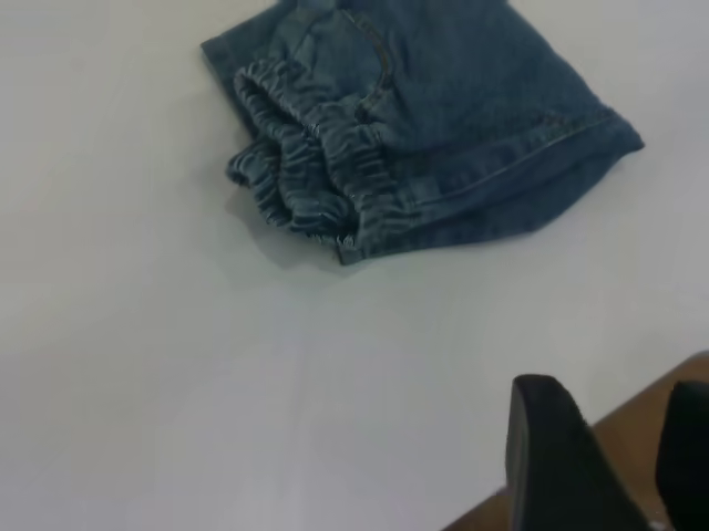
From where the picture was taken, the surface at column 465, row 324 is about 47.5 cm away.
Along the camera's viewing axis, the surface at column 415, row 44 is 53.4 cm out.
The range from the camera to the surface at column 244, row 453 is 42.1 cm.
The distance from the surface at column 244, row 453 to the surface at column 197, row 276 is 12.3 cm.
The camera sees the surface at column 465, row 253 at a depth of 49.7 cm.
Measured point to point, the surface at column 465, row 324 and the surface at column 462, row 142 are 13.3 cm apart.
